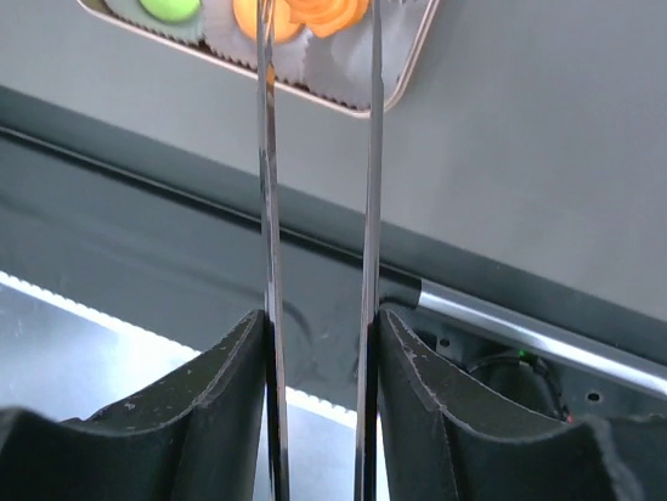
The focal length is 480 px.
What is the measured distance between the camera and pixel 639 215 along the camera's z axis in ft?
0.888

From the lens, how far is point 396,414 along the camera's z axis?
101 millimetres

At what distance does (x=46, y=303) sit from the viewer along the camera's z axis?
402mm

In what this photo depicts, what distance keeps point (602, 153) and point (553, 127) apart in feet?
0.101

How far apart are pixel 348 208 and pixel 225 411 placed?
245mm

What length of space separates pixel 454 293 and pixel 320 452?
0.179 metres

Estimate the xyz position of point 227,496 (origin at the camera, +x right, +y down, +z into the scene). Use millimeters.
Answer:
(-18, 43, 82)

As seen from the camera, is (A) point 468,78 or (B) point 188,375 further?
(A) point 468,78

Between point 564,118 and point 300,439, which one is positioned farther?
point 300,439

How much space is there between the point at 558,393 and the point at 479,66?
0.674ft

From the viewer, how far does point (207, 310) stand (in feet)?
1.196

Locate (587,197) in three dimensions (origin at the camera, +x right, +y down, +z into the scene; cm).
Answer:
(14.7, -3.1, 27.4)

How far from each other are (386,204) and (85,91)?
0.223 meters

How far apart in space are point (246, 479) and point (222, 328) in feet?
0.906

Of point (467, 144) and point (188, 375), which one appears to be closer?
point (188, 375)

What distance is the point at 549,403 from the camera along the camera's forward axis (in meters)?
0.216

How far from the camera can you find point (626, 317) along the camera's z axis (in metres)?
0.297

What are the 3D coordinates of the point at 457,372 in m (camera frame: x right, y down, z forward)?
(0.025, 0.024, 0.094)

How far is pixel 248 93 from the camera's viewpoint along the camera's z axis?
11.85 inches

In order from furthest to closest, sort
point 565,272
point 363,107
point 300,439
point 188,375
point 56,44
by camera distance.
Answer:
point 300,439
point 56,44
point 565,272
point 363,107
point 188,375

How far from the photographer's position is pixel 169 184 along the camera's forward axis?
1.139 feet

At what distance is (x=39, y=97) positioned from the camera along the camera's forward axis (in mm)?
339

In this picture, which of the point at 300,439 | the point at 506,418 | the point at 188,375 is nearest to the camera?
the point at 506,418
